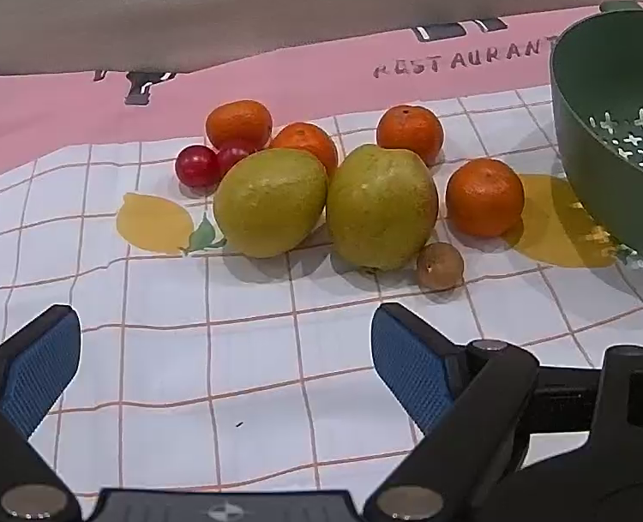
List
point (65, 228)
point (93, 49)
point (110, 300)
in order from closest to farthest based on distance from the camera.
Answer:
1. point (110, 300)
2. point (65, 228)
3. point (93, 49)

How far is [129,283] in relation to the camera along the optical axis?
0.374m

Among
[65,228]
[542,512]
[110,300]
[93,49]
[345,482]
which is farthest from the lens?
[93,49]

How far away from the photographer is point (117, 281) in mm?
374

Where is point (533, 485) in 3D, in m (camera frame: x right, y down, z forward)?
(0.025, 0.026, 0.068)

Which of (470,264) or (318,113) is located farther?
(318,113)

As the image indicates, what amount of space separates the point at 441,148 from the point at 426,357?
0.333 meters

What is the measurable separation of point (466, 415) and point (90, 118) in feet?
1.519

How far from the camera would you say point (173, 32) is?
1.758 feet

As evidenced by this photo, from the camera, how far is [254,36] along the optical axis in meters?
0.543

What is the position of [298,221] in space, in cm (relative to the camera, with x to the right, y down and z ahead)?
(-1.3, -2.2, 35.7)

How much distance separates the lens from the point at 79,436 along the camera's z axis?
1.032ft

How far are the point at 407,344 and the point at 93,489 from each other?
0.233 metres

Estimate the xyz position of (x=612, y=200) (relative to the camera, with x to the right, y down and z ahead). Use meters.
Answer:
(0.157, -0.027, 0.317)

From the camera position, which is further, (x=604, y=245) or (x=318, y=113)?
(x=318, y=113)

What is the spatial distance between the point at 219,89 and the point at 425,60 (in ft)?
0.565

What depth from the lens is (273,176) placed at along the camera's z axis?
13.93 inches

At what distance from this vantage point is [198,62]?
552 millimetres

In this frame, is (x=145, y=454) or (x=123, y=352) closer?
(x=145, y=454)

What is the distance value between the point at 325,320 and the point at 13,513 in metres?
0.297

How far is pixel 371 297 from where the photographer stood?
36.2 centimetres

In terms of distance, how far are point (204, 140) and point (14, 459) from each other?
16.30 inches

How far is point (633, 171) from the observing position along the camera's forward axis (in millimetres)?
294
